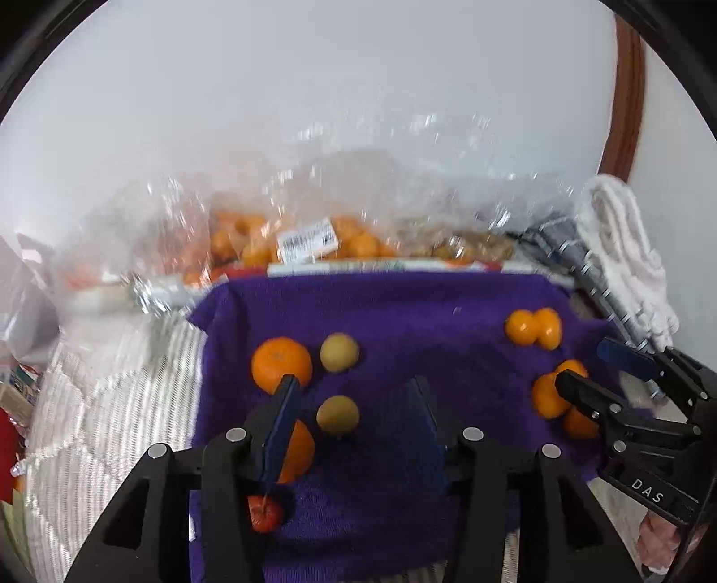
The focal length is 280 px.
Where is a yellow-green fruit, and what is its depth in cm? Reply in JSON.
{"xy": [337, 415], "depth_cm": 15.4}
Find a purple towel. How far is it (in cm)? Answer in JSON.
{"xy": [403, 323], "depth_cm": 23.1}
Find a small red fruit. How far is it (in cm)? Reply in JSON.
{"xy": [265, 514], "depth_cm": 10.8}
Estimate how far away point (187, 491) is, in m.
0.06
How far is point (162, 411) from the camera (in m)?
0.16
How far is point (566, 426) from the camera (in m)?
0.15
